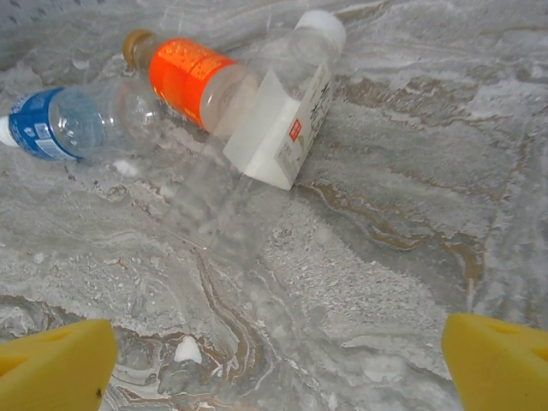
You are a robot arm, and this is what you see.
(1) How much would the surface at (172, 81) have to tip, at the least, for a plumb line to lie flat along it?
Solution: 52°.
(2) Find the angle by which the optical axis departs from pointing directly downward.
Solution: 27°.
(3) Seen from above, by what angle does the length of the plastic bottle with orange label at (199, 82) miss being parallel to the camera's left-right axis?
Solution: 40°.
